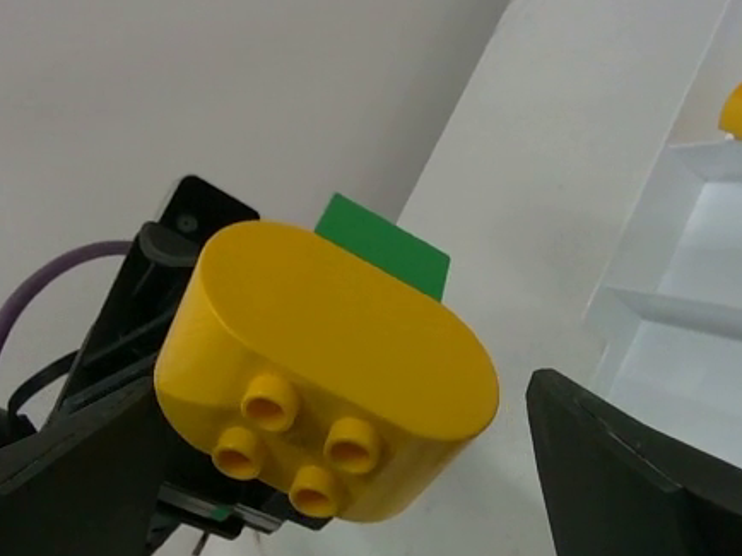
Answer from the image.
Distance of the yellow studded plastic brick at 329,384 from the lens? 101 mm
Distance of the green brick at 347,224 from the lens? 149 mm
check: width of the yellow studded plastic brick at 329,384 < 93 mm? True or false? true
